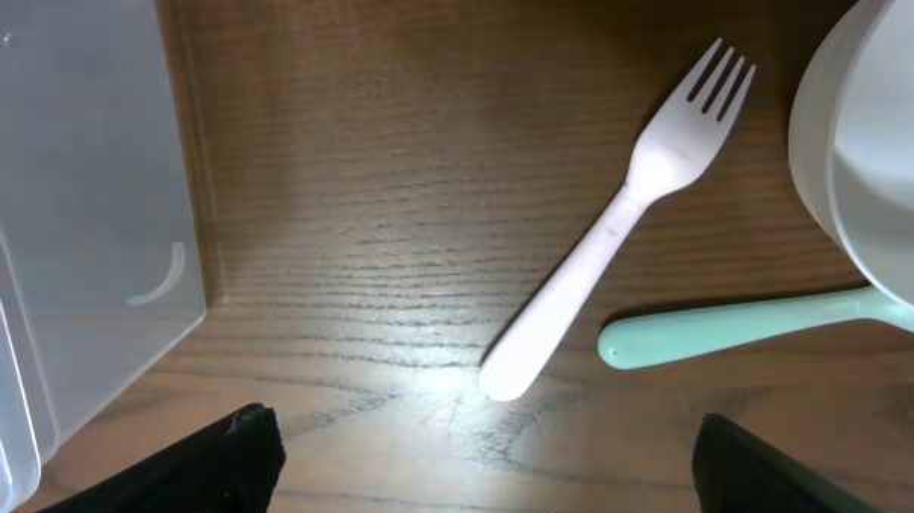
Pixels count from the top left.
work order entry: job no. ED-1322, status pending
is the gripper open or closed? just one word open
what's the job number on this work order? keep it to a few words ED-1322
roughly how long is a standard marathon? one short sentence a marathon is about 42.2 kilometres long.
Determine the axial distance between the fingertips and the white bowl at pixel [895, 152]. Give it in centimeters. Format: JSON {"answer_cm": 10.3}
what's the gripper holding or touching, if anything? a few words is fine nothing at all
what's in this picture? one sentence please a pale pink fork lies on a dark wood surface near a mint green handle, a white round container and a clear plastic bin, with two black gripper tips at the bottom.
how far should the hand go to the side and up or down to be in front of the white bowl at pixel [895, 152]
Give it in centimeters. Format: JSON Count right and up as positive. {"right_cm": 14.6, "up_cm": 3.8}
